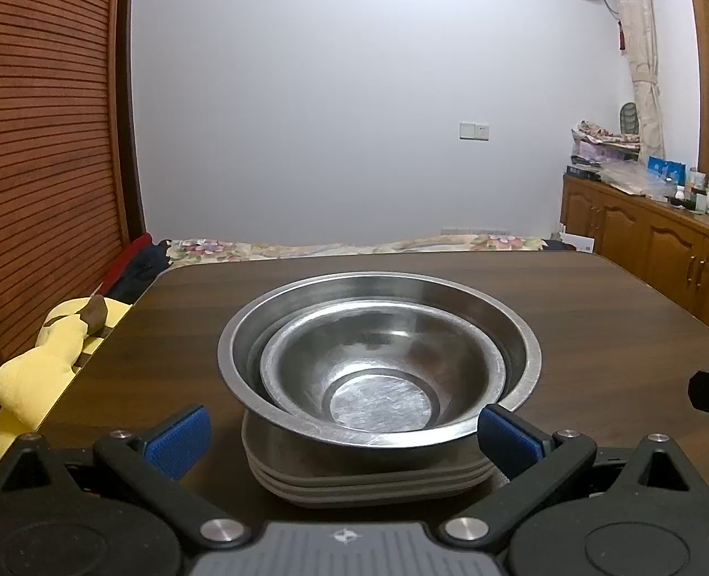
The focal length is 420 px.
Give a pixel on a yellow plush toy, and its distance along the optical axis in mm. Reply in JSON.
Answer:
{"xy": [49, 360], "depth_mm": 426}

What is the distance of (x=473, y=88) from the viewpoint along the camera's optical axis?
6.675ft

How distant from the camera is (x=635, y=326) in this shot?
1.244 feet

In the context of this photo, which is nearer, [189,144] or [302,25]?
[302,25]

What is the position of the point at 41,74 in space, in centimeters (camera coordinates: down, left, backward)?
(-52.8, 74.0, -68.9)

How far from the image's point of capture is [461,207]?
2275 mm

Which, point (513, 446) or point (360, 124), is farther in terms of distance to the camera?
point (360, 124)

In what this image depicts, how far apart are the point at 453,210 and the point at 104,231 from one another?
5.834ft

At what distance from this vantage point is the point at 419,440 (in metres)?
0.16

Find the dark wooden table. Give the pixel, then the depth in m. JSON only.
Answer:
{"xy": [595, 316], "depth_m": 0.406}

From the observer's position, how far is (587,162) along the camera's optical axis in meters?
1.97

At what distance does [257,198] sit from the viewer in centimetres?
219.9

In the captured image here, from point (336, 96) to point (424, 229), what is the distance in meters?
0.88

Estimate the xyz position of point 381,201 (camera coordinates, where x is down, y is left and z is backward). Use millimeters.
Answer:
(-472, -145, -2247)

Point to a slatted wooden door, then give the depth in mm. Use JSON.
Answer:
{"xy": [21, 149], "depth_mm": 672}

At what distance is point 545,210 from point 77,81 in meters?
2.37

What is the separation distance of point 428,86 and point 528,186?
0.81m

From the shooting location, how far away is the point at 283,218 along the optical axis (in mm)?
2245

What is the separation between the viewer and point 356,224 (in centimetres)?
228.1

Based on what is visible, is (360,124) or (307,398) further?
(360,124)
